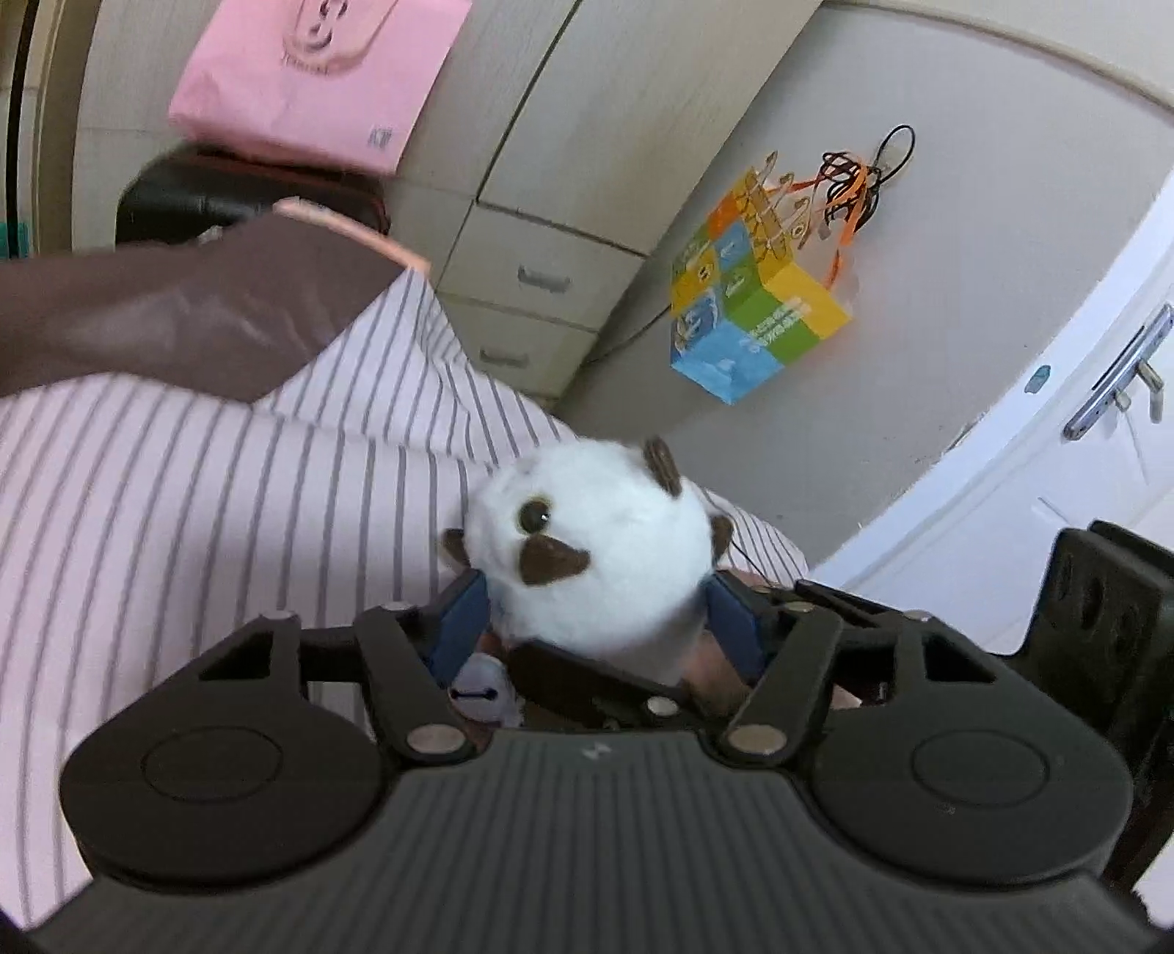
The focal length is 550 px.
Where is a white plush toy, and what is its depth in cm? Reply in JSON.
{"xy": [594, 536], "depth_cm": 13.1}
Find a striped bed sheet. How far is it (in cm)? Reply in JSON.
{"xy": [183, 500], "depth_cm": 13.9}
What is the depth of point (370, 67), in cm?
47.8
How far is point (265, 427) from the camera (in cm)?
17.5
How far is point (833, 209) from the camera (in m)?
0.570
